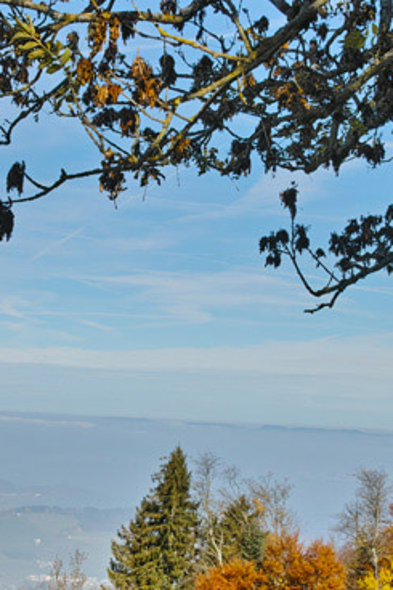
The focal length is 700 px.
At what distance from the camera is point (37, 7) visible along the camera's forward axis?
4726 mm

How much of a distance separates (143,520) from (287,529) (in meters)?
13.5

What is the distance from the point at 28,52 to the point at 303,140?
2407mm

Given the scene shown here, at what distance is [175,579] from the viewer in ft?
133

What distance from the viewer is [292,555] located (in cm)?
4121

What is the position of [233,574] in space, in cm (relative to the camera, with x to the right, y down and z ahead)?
(210, 1596, 3871)

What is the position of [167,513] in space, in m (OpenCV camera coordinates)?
(-1.71, 13.06, 40.46)

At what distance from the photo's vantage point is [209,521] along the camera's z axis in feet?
155

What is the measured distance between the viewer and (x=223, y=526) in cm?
4717

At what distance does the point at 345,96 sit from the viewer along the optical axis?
5124 millimetres

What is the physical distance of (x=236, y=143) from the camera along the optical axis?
18.1 feet

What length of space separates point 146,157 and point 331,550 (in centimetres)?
4196

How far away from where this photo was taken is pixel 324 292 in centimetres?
637

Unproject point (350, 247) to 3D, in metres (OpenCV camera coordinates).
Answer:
(1.32, -0.36, 6.70)

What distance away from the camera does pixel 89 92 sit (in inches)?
180

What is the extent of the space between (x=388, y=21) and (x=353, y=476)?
49.1m
